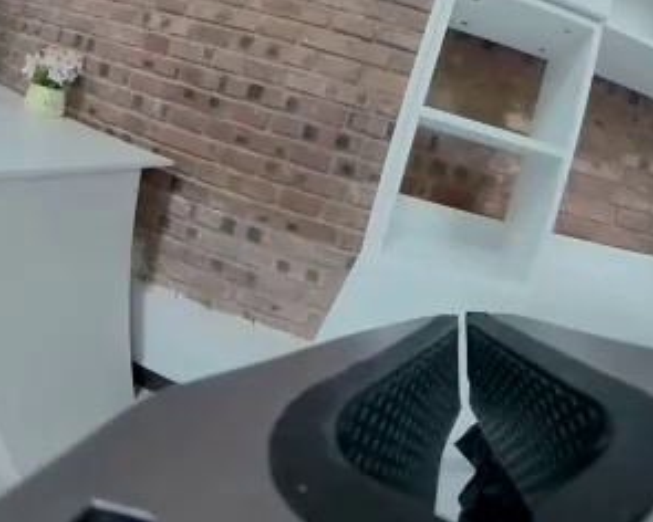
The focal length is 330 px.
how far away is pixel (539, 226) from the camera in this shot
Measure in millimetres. 491 mm.
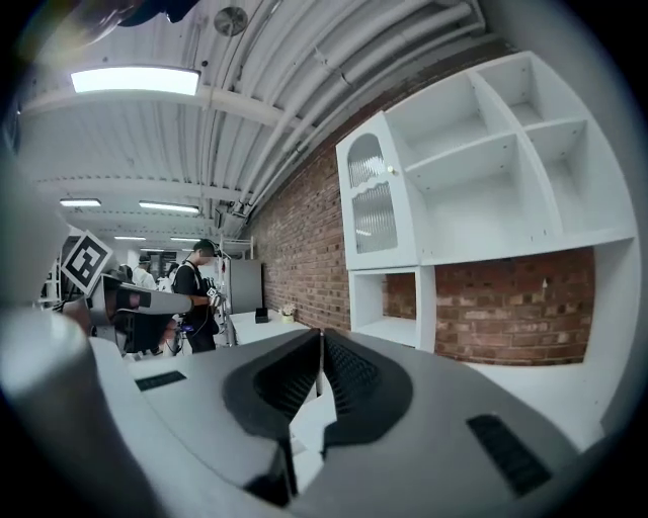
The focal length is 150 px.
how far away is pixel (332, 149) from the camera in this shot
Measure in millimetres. 1217 mm.
